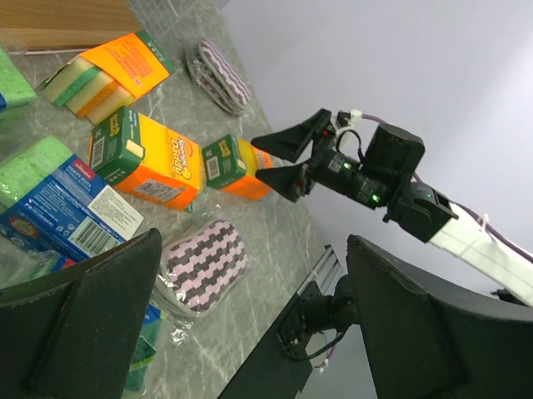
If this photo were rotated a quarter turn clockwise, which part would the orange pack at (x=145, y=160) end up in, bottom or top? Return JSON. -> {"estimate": "top"}
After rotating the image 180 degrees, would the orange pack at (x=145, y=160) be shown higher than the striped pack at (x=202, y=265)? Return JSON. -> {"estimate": "no"}
